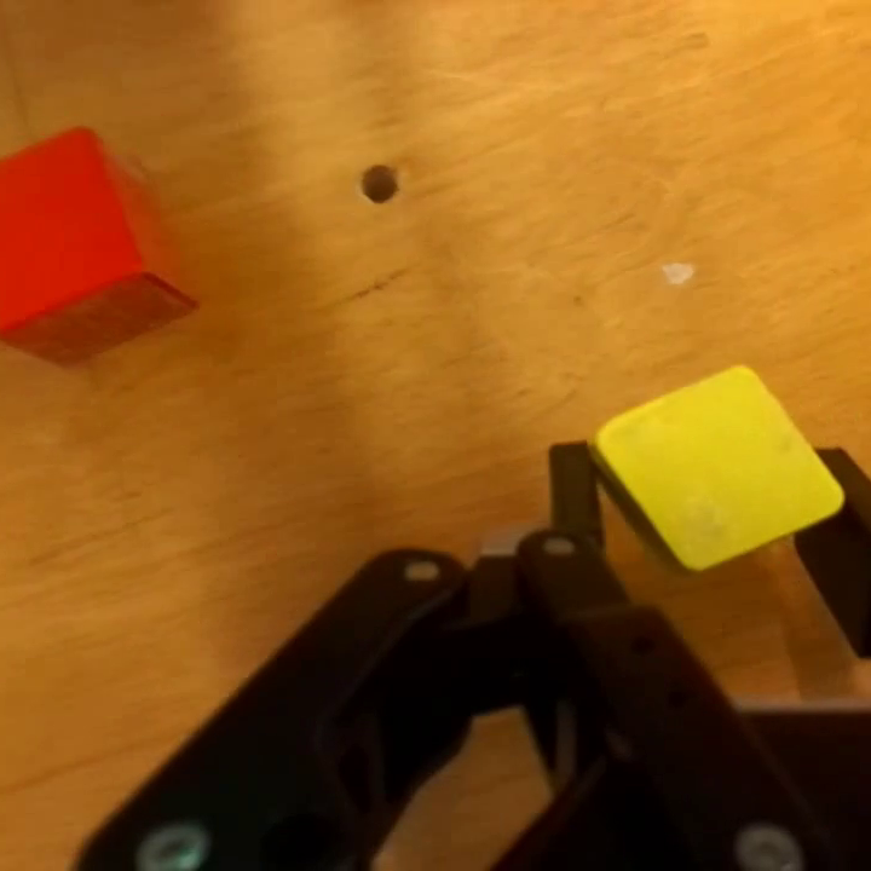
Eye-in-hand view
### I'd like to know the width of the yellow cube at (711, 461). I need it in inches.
1.2 in

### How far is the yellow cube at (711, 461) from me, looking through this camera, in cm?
15.5 cm

